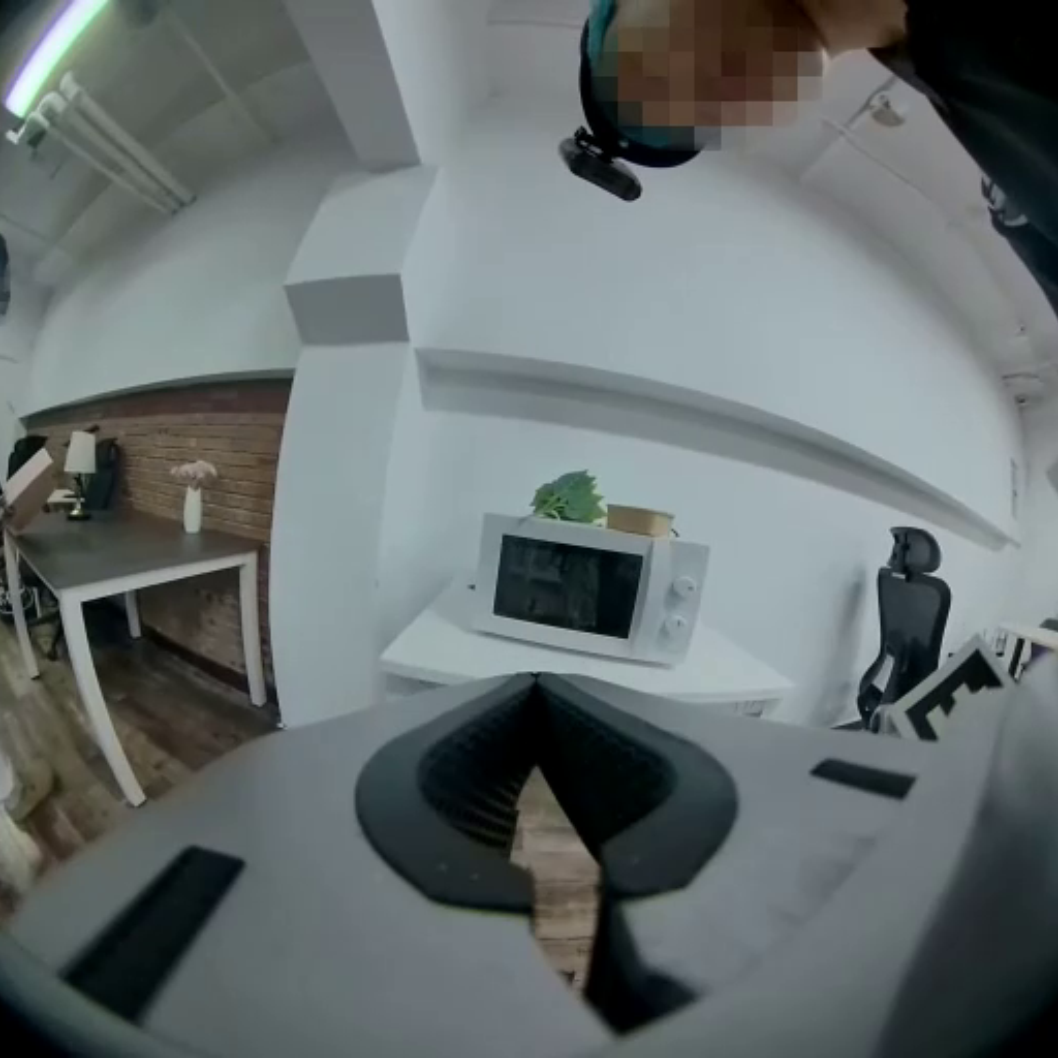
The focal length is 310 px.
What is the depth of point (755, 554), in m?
1.061
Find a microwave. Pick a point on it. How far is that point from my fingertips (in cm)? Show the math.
Where the fingertips would meet: pixel (553, 669), depth ~ 11.0 cm
Microwave: pixel (569, 585), depth ~ 57.8 cm
Forward = object depth - fingertip depth = 57.8 - 11.0 = 46.8 cm
Right of the fingertips ~ 6.3 cm
Down from the fingertips ~ 5.9 cm
Total distance = sqrt(forward**2 + right**2 + down**2) = sqrt(46.8**2 + 6.3**2 + 5.9**2) = 47.6 cm
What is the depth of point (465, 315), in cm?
84.7
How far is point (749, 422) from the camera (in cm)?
101.4
